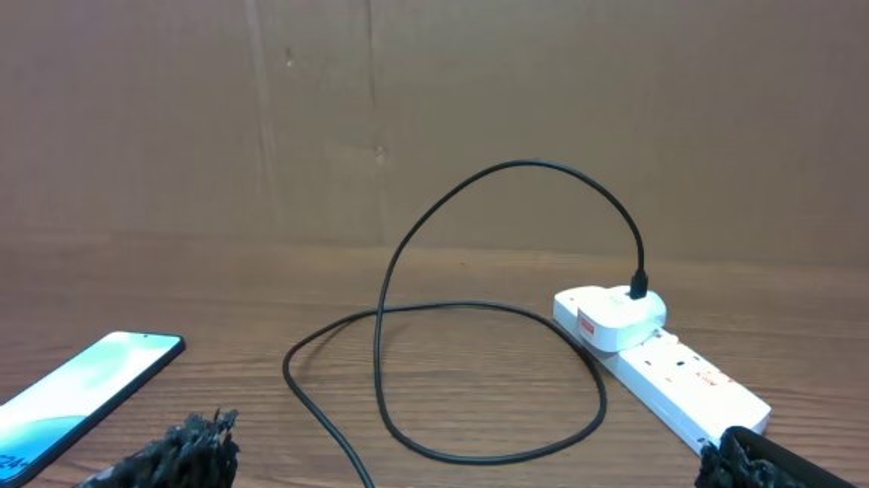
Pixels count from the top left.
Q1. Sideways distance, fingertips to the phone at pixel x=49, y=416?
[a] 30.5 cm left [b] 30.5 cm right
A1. [a]

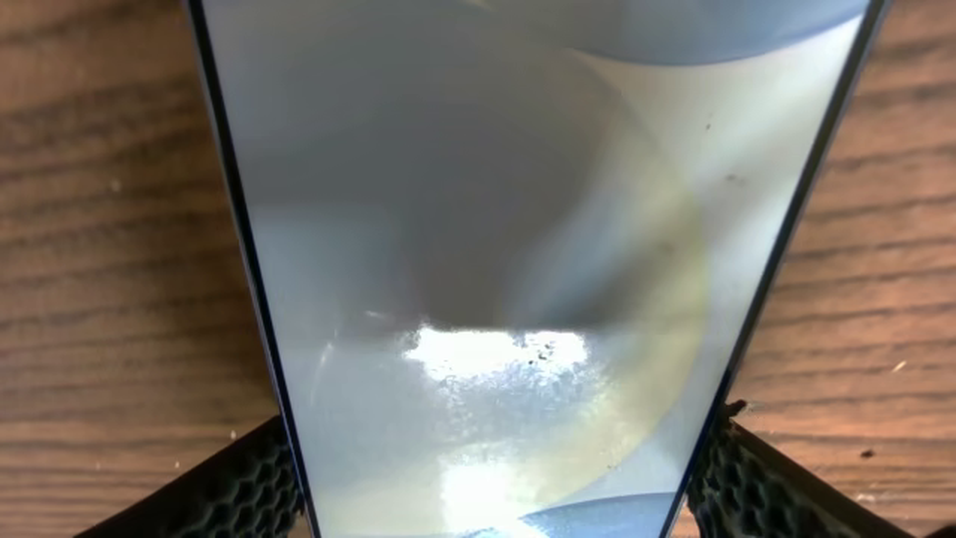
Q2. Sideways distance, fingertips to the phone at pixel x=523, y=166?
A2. 0.7 cm right.

